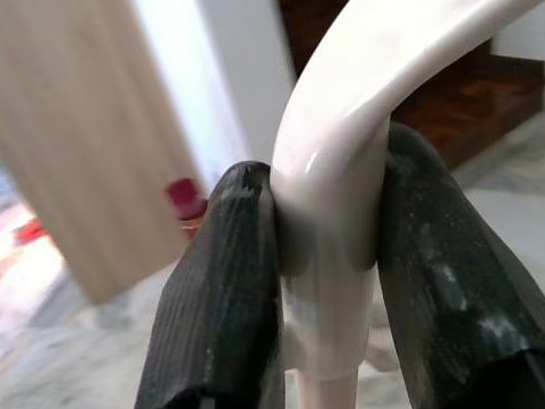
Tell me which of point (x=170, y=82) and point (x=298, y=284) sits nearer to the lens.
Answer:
point (x=298, y=284)
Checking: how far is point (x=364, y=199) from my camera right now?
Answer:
75 millimetres
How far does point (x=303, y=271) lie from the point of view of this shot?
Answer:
88 millimetres
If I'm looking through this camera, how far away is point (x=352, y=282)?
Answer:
91 millimetres
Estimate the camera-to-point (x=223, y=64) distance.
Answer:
841 millimetres
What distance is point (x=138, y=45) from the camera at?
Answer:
1048 millimetres
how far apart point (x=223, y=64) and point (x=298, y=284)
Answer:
804 millimetres
